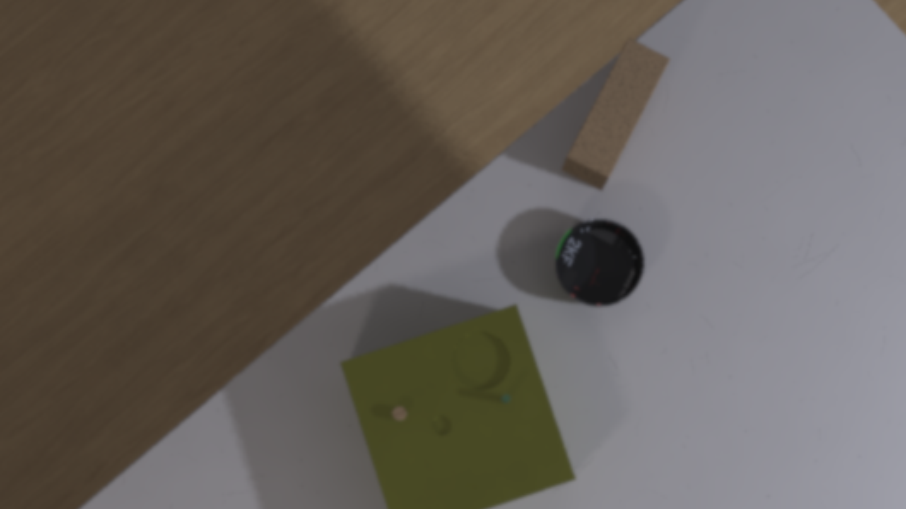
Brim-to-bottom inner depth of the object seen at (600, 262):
0.027 m
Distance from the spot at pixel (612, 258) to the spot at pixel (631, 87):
0.159 m
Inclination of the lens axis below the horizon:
81°
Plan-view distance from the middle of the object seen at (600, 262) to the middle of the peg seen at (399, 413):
0.230 m
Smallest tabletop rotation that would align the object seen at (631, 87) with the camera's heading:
27°
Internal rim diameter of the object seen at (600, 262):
0.079 m
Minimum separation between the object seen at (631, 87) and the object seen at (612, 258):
0.033 m
